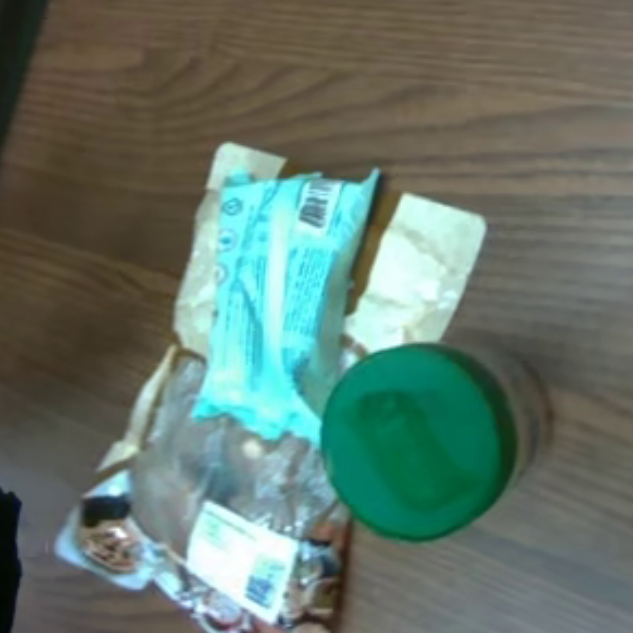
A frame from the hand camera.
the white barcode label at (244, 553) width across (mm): 49
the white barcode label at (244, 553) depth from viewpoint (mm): 312
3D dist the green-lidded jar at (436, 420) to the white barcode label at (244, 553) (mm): 135
